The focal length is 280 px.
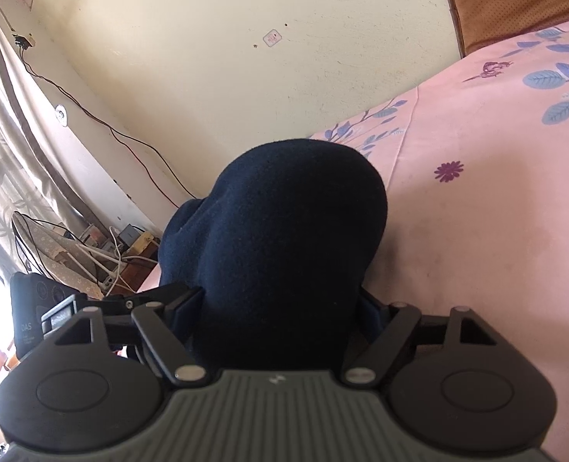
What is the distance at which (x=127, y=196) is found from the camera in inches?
27.58

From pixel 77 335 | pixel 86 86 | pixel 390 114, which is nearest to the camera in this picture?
pixel 77 335

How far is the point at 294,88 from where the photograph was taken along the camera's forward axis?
45.2 cm

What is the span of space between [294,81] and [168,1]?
1.019 feet

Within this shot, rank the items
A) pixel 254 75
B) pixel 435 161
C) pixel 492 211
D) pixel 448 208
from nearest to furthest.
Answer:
1. pixel 492 211
2. pixel 448 208
3. pixel 435 161
4. pixel 254 75

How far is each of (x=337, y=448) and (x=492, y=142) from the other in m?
0.195

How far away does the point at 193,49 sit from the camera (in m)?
0.460

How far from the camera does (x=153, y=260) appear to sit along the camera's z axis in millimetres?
709

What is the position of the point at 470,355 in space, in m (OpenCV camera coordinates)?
(0.049, 0.033, 0.058)

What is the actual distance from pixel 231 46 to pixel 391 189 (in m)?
0.418

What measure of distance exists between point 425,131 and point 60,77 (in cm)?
88.8

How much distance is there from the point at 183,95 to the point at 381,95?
423 mm

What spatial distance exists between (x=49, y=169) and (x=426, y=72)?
3.688 ft

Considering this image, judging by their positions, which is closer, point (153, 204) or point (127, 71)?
point (127, 71)

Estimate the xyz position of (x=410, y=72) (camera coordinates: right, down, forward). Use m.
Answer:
(0.186, -0.230, 0.339)

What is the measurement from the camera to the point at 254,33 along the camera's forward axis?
0.395 metres

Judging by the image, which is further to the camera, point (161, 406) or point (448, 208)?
point (448, 208)

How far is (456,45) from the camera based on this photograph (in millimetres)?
271

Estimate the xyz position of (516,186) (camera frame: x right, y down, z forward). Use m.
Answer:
(0.125, -0.023, 0.114)

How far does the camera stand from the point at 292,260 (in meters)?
0.103

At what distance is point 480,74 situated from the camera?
0.684 feet

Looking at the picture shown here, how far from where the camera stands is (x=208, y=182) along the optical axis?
2.460 ft

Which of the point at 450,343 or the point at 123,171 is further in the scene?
the point at 123,171
